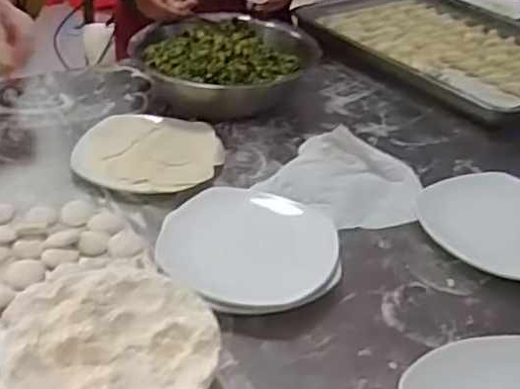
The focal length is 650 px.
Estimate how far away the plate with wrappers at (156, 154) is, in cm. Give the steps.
Opposite edges: (74, 146), (221, 166)
True size ≈ 19.5 cm
Size in the image = sqrt((221 - 74)^2 + (166 - 146)^2) = 148 px
Distance = focal length * true size / size in the image = 650 * 19.5 / 148 = 85.6 cm
